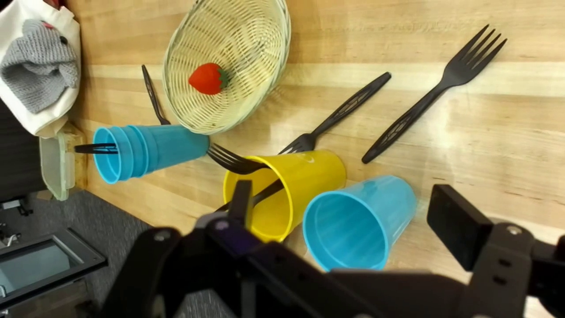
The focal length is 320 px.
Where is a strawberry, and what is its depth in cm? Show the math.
Location: (206, 79)
Edges: (197, 91), (221, 67)
Size in pixels = √((221 - 197)² + (91 - 67)²) = 34 px
Actual size ≈ 4.6 cm
Depth = focal length · actual size / size in pixels = 320 · 4.6 / 34 = 43.3 cm
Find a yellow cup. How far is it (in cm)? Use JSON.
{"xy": [315, 176], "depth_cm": 32.4}
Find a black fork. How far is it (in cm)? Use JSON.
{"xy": [435, 92], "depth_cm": 30.8}
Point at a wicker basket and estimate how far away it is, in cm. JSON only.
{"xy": [256, 57], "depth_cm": 43.3}
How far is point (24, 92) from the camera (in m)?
0.73
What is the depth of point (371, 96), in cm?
34.7
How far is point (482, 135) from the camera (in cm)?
29.2
